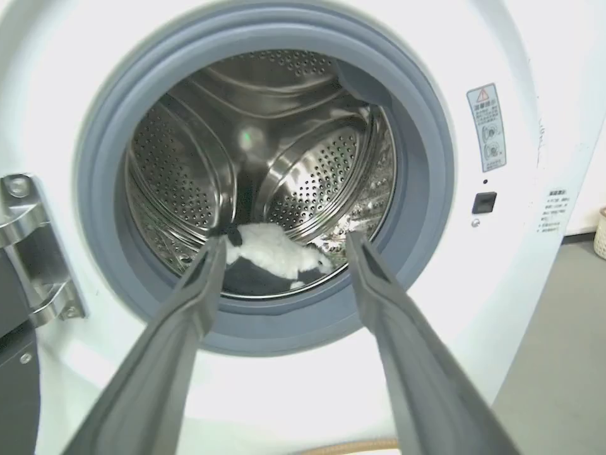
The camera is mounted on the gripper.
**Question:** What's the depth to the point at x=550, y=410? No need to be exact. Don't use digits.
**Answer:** Six hundred eighteen millimetres.

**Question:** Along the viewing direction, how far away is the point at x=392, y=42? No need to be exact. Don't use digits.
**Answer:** Two hundred thirty-seven millimetres.

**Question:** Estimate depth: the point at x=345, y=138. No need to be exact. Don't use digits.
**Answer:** Six hundred thirty-nine millimetres.

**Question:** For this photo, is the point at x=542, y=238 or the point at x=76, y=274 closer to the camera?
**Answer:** The point at x=76, y=274.

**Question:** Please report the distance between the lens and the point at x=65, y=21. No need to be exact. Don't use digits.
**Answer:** One hundred eighty-five millimetres.

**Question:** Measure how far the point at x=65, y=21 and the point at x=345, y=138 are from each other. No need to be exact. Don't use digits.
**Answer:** Five hundred eighteen millimetres.

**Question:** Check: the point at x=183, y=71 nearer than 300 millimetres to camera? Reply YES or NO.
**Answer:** YES.

